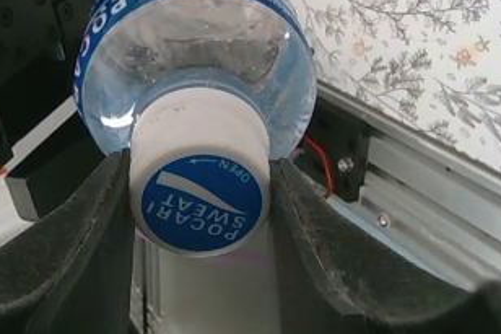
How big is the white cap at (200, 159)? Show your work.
Real size ~ 3.6 cm
Opposite edges: (200, 87), (200, 254)
Size in pixels = 254 - 87 = 167 px
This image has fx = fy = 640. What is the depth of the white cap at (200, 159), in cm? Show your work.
Distance from the camera = focal length * real size / size in pixels = 640 * 3.6 / 167 = 13.8 cm
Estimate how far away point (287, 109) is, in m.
0.169
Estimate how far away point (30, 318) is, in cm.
6.1
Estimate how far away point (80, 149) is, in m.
0.227
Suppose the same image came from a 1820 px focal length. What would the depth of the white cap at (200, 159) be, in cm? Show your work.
Distance from the camera = focal length * real size / size in pixels = 1820 * 3.6 / 167 = 39.2 cm
